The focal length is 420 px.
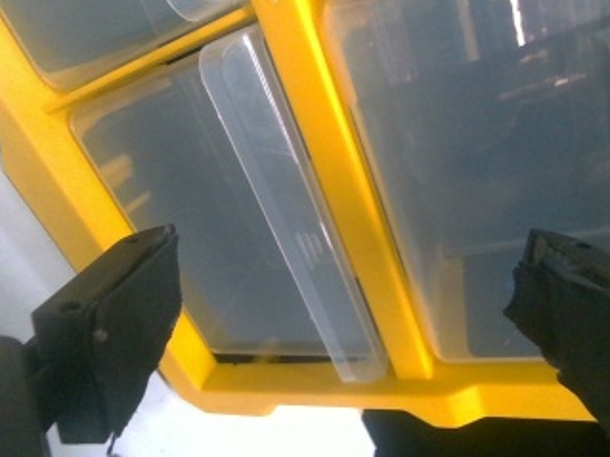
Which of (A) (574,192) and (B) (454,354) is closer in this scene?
(A) (574,192)

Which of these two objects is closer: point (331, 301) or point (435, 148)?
point (435, 148)

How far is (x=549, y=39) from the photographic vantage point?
0.289 ft

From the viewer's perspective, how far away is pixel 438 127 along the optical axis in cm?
10.1

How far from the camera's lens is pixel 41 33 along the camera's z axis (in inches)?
4.90

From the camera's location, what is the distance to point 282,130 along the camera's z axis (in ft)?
0.349

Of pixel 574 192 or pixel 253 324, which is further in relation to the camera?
pixel 253 324

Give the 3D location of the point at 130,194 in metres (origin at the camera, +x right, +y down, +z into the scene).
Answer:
(-0.061, -0.012, 0.146)

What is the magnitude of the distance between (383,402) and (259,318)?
0.173 ft

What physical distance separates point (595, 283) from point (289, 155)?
72mm

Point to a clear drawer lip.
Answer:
(283, 190)

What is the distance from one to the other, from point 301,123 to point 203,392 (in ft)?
0.412

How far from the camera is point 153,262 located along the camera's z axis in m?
0.080

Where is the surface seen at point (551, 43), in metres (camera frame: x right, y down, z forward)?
(0.053, -0.040, 0.088)

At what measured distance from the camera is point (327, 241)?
120 mm

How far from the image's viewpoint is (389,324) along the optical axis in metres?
0.130

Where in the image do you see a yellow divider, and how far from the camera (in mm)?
(322, 142), 105 mm

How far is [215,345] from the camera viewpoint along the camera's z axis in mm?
175

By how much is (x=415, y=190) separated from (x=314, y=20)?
0.049 meters
